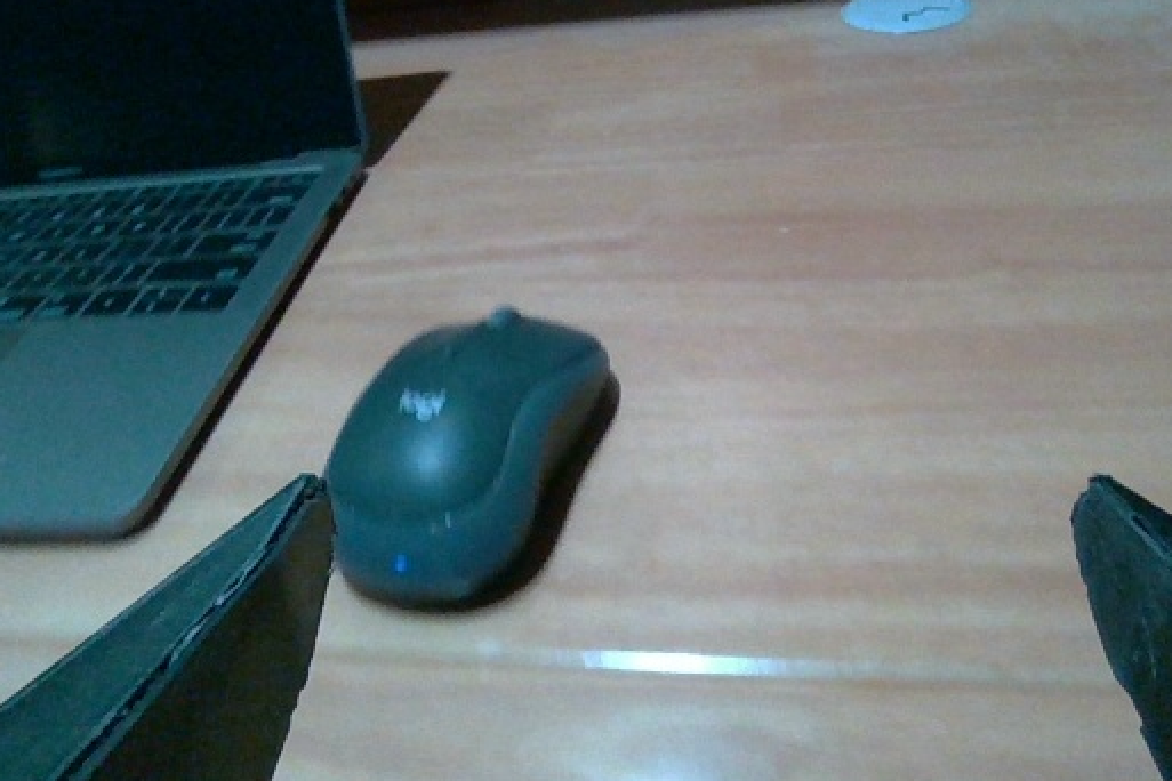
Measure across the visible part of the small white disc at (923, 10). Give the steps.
Real size: about 7.0 cm
Opposite edges: (841, 10), (969, 10)
Size in pixels = 969 - 841 = 128 px
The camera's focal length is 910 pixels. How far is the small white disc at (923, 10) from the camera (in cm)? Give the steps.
Distance from the camera = focal length * real size / size in pixels = 910 * 7.0 / 128 = 49.8 cm
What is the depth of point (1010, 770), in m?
0.174
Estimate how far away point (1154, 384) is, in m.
0.257
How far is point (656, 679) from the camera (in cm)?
20.0
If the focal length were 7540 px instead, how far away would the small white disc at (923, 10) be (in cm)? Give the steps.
Distance from the camera = focal length * real size / size in pixels = 7540 * 7.0 / 128 = 412.3 cm
